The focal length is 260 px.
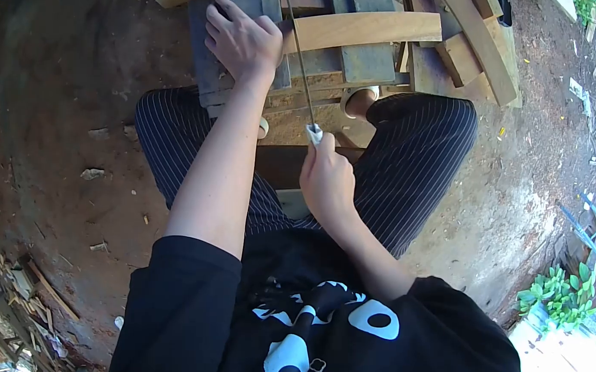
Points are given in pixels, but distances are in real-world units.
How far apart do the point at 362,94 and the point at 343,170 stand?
0.52m

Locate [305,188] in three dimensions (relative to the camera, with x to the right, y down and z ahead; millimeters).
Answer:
(10, 3, 341)

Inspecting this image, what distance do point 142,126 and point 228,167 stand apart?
0.31 m

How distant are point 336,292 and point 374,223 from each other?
0.20m

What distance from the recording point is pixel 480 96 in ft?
1.35

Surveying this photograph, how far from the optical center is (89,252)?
1.16 metres

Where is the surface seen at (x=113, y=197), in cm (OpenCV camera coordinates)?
(-91.5, 6.8, 107.7)

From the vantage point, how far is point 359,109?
734mm

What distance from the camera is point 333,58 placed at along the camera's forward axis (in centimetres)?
35.5

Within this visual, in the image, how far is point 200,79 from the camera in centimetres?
39.4

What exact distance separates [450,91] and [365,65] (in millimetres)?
193

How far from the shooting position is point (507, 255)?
141.4cm

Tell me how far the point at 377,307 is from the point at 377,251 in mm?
131

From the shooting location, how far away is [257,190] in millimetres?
495

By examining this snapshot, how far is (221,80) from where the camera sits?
39.5 cm

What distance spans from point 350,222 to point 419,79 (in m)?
0.28

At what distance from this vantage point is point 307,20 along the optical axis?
0.31 m

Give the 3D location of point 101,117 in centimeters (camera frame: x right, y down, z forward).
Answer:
(-89.1, -30.3, 92.5)
